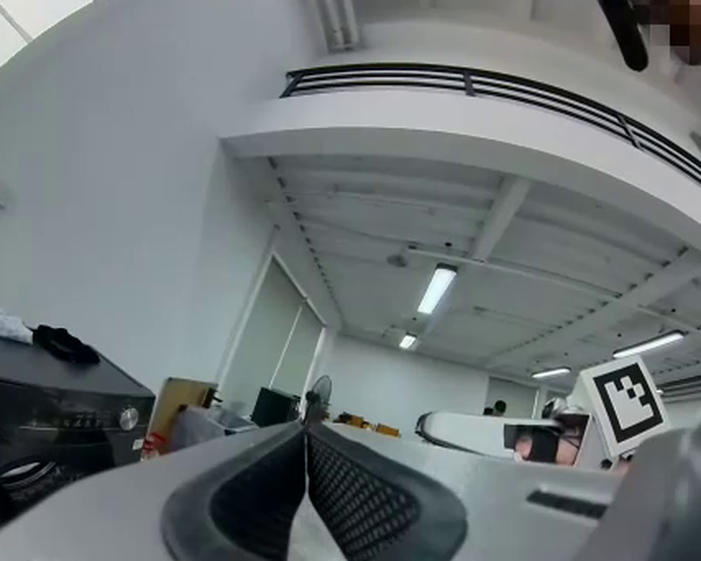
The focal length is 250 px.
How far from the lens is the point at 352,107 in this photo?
57.39 inches

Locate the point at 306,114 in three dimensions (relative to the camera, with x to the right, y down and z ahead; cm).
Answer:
(-25.7, -112.2, 150.0)

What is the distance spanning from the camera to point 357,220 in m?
2.590

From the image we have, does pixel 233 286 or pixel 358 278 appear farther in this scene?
pixel 358 278

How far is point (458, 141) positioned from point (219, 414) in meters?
2.685

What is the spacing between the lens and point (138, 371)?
3.798 ft

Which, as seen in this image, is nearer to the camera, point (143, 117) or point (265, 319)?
point (143, 117)

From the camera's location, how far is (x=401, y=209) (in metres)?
2.280

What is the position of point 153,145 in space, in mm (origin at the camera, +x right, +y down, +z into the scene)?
(-1065, -806, 1053)

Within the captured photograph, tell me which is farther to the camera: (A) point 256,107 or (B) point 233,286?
(B) point 233,286

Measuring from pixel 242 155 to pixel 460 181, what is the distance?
165.2 cm

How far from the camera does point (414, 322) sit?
4806 millimetres

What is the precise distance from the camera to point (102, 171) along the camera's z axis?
31.65 inches

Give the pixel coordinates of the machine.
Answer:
(12, 414)

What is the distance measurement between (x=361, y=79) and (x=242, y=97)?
1.084 m

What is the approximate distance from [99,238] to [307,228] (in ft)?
7.258

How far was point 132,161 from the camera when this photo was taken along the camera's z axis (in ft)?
3.124

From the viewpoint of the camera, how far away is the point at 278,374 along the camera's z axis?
3.762 meters
